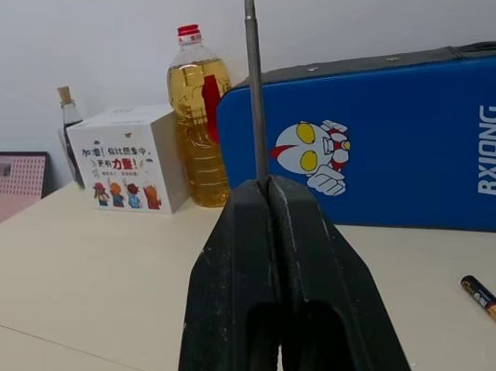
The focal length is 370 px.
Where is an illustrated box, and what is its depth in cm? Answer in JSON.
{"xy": [129, 158], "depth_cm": 55.5}
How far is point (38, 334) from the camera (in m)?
0.38
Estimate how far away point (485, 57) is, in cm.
33.6
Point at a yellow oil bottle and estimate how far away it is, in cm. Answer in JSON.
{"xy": [197, 128], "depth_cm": 52.8}
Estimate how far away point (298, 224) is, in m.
0.07
